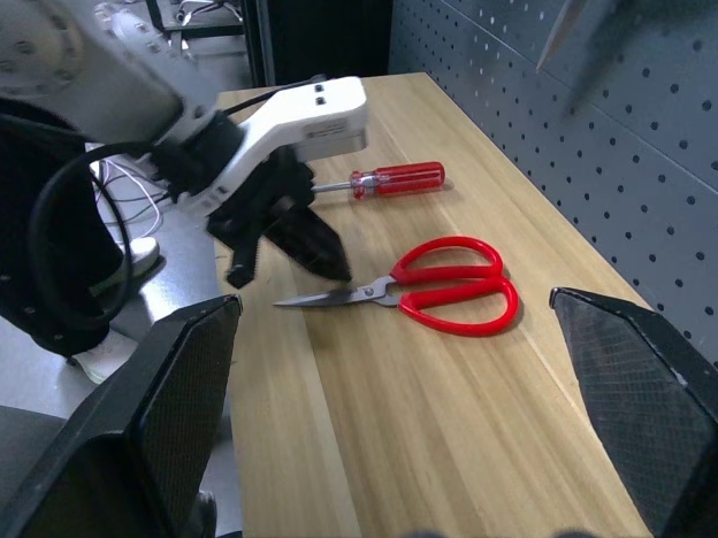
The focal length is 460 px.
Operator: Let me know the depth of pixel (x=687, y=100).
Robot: 26.0 centimeters from the camera.
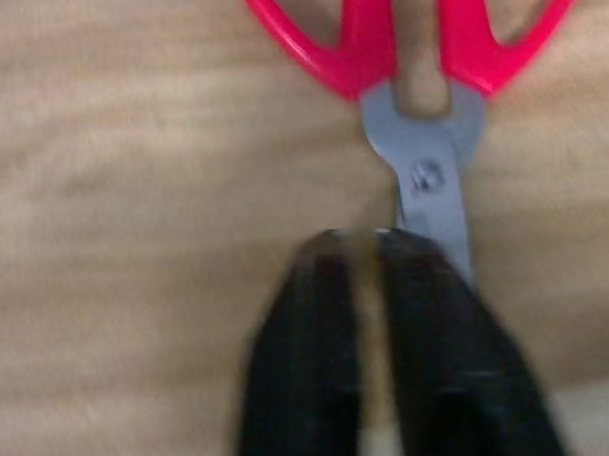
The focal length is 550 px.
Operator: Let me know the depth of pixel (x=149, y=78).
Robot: 11.6 centimeters from the camera.
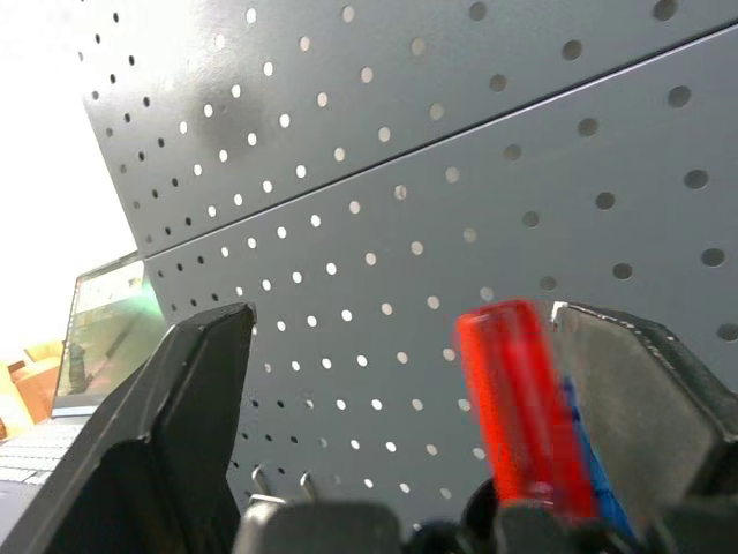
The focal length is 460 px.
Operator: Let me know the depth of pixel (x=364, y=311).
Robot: 21.2 centimeters from the camera.
